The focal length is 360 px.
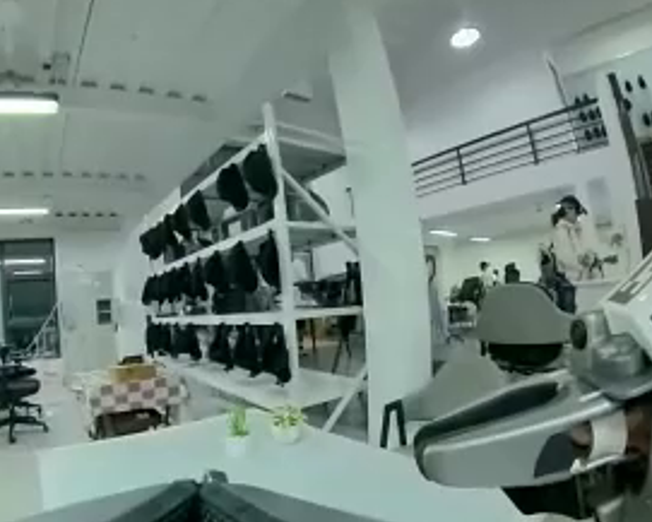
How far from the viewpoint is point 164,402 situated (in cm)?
197.7

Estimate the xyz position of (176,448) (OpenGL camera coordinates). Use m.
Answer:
(-0.305, -0.413, -0.678)

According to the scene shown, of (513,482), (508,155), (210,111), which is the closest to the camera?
(513,482)

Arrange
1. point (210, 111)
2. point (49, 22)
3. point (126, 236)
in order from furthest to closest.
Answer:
point (126, 236)
point (210, 111)
point (49, 22)

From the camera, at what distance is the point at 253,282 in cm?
175.0

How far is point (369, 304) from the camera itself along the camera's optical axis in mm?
1809

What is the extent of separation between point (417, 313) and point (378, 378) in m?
0.351

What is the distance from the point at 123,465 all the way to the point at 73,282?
4.472m

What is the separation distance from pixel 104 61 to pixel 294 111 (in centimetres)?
427.0

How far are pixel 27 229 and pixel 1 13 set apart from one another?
357.8cm

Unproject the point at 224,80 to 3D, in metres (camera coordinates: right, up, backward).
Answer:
(-0.714, 1.452, -2.719)

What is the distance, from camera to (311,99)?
6276 millimetres

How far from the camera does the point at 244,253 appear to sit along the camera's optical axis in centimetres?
175.5

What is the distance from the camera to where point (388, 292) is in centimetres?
175.7

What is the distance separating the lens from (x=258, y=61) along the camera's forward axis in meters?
2.549

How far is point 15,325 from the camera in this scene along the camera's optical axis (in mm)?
3429

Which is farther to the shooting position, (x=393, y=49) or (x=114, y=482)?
(x=393, y=49)

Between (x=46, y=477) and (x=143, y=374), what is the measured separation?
1.599 m

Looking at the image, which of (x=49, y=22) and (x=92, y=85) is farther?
(x=92, y=85)

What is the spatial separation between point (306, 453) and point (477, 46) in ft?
24.658

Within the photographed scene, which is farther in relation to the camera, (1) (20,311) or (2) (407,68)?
(2) (407,68)

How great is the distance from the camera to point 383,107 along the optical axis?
187.0cm

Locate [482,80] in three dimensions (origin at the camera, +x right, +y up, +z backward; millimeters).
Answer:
(3201, 3501, -7197)
